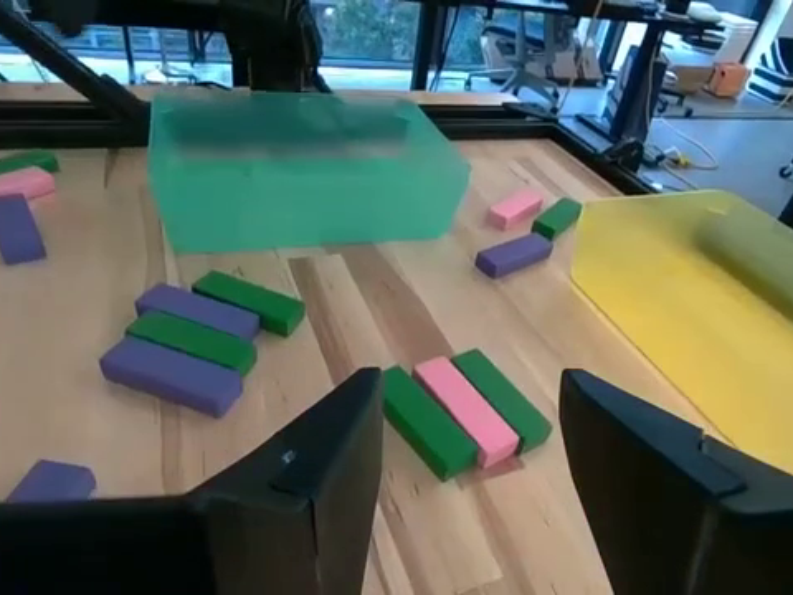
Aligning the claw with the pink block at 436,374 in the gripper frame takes 0.9 cm to the left and 10.5 cm down.
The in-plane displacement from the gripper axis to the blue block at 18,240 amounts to 30.5 cm to the left and 3.8 cm down.
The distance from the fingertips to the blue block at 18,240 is 40.8 cm.
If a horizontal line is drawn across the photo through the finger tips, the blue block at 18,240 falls above it.
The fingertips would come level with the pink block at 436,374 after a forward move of 19.9 cm.
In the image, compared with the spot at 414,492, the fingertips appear higher.
